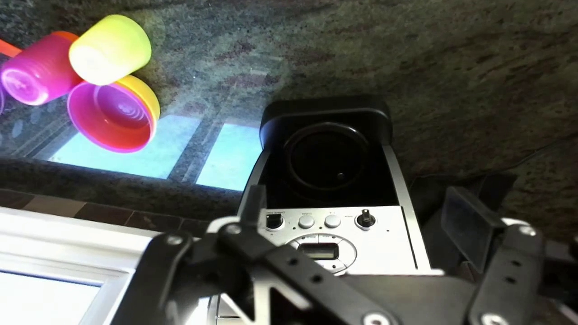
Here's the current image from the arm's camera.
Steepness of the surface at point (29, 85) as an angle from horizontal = 10°
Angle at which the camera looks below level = 52°
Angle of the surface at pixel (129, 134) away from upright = 23°
